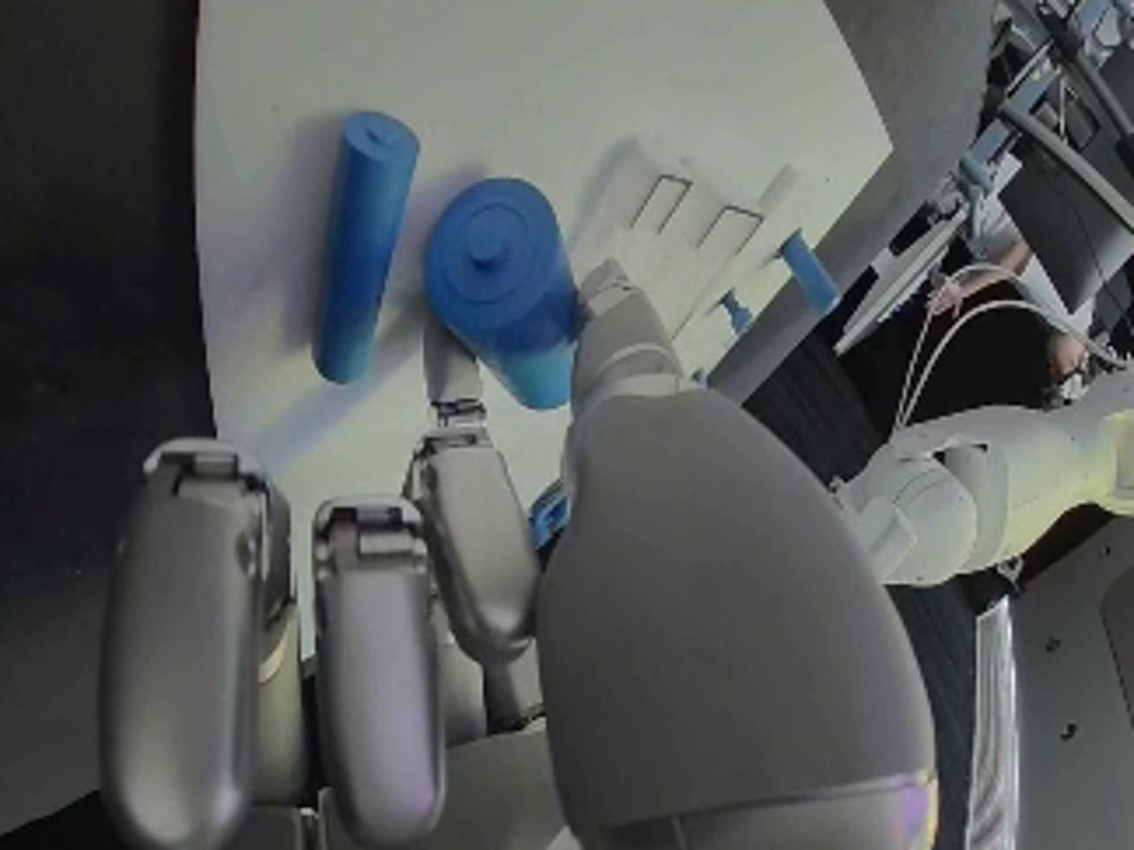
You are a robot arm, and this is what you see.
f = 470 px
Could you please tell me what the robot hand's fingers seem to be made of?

Grey metal or hard plastic

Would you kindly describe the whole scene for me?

A grey robotic hand reaches over a pale tabletop and has its fingers around a thick blue cylinder. A thinner blue cylinder stands to its left, and two thin wire-like U shapes and some smaller blue pieces are to its right. On the right side of the view there is a pale robotic arm, along with cables and other equipment in the background.

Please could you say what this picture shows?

It shows a grey robotic hand at a thick blue cylinder on a pale table, with a thinner blue cylinder and other small items nearby.

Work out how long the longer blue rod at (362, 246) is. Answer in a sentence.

I make the longer blue rod at (362, 246) about 5.0 cm.

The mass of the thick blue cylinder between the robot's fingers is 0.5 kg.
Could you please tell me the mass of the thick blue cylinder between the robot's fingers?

The thick blue cylinder has a mass of 0.5 kg.

